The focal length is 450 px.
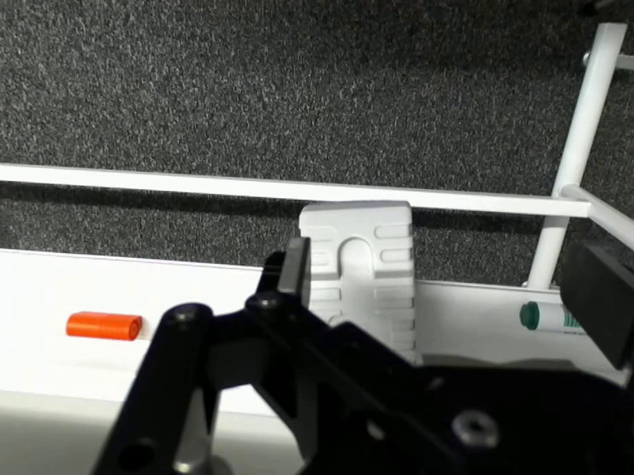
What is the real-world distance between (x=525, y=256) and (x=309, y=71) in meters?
0.589

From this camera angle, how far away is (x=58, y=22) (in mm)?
876

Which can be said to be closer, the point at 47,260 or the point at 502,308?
the point at 502,308

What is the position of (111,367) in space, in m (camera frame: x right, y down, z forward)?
(-0.136, 0.086, 0.300)

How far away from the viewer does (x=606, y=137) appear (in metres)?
0.856

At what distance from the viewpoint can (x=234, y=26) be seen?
2.778 feet

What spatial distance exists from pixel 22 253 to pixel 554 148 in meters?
0.886

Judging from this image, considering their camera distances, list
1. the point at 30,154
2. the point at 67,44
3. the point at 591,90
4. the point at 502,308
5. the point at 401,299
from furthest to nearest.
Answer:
the point at 30,154
the point at 67,44
the point at 591,90
the point at 502,308
the point at 401,299

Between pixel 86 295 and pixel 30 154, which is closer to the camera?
pixel 86 295

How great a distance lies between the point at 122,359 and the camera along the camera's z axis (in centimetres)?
30.0

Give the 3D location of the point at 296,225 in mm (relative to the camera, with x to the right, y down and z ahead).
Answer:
(-43, -27, 984)

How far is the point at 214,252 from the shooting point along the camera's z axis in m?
1.029

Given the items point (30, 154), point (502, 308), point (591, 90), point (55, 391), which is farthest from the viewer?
point (30, 154)

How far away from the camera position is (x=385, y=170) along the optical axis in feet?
3.014

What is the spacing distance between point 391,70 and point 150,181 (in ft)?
1.576

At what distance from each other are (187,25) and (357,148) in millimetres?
397

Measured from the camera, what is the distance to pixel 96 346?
0.301 m

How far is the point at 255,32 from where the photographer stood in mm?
847

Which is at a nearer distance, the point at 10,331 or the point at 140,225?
the point at 10,331

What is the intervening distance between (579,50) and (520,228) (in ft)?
1.138

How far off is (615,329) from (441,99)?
790mm

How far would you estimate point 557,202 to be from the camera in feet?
2.316

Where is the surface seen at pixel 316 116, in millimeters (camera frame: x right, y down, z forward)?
(-2, -240, 893)
